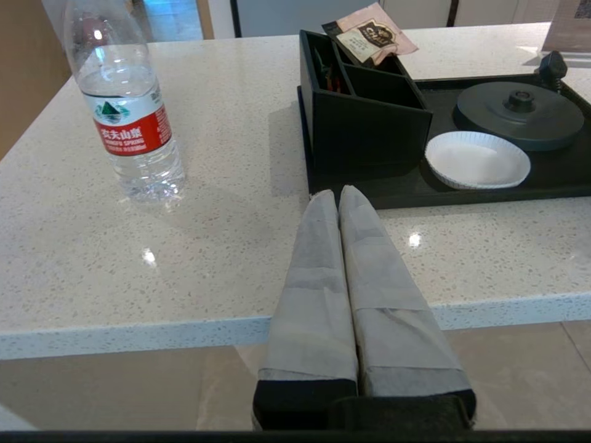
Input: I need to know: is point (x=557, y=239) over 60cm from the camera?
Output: no
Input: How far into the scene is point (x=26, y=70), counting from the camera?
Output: Roughly 224.6cm.
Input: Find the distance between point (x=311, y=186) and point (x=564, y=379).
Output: I'd say 123.4cm.
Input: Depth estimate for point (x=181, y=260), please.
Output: It's 35.3cm away.
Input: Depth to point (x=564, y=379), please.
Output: Point (x=564, y=379) sits about 119.5cm away.
